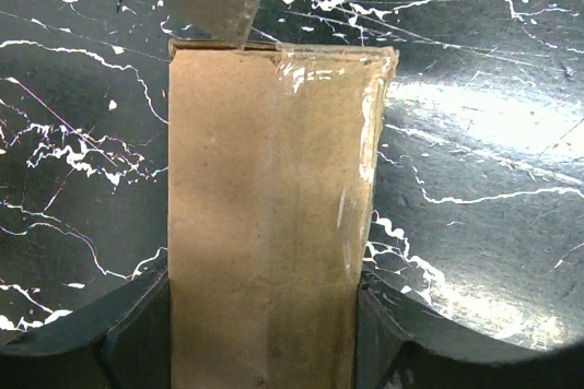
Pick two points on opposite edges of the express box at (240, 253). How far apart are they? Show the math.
Actual span ≈ 5.0 cm
Opposite edges: (168, 252), (361, 256)
Span in the image = √((361 - 168)² + (256 - 252)²) = 193 px
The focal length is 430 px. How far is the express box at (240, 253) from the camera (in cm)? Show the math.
Distance from the camera = focal length × actual span / span in the image = 430 × 5.0 / 193 = 11.1 cm
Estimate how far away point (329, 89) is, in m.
0.10
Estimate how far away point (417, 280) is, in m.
0.19
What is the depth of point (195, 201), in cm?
10.8
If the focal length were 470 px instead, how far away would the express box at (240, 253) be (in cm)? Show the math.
Distance from the camera = focal length × actual span / span in the image = 470 × 5.0 / 193 = 12.2 cm
